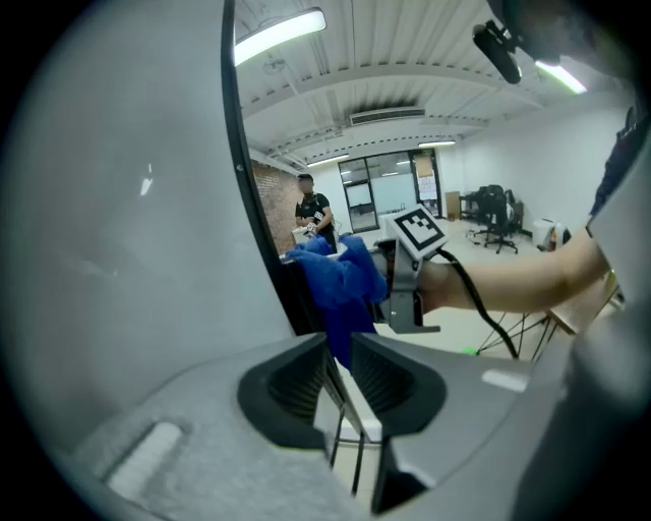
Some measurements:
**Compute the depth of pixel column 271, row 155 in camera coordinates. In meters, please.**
approx. 2.87 m

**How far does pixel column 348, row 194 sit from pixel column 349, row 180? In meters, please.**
approx. 0.49 m

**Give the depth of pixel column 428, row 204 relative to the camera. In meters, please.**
approx. 4.77 m

